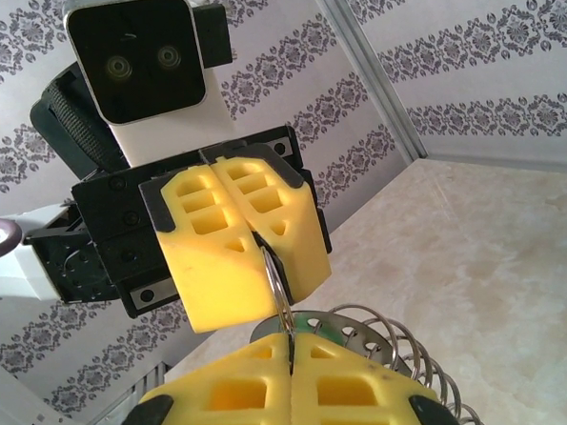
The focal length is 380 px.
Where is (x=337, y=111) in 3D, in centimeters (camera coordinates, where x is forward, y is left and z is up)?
(80.7, -11.7, 21.9)

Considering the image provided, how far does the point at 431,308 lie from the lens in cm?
48.0

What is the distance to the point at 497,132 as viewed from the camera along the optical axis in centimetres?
63.6

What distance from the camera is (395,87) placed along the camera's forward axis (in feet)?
2.601

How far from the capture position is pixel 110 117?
149 mm

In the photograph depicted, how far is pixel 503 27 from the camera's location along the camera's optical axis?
0.503 m

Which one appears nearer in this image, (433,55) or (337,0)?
(433,55)

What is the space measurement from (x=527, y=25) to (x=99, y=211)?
561mm

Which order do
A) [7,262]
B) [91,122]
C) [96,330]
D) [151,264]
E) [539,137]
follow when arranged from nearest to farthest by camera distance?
[151,264]
[91,122]
[7,262]
[539,137]
[96,330]

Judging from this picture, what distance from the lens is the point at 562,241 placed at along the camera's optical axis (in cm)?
44.0

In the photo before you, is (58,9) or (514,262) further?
(58,9)

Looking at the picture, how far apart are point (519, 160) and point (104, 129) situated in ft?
2.152

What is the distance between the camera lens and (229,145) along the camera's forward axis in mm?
163

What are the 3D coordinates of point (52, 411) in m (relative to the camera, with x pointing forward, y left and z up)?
(0.436, 0.268, -0.231)

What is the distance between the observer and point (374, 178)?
0.868 meters

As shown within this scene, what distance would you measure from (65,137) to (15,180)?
53.9cm

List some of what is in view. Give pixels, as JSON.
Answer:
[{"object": "thin dull-grey metal oval keyring", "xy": [278, 291]}]

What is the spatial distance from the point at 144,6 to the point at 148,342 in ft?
2.481
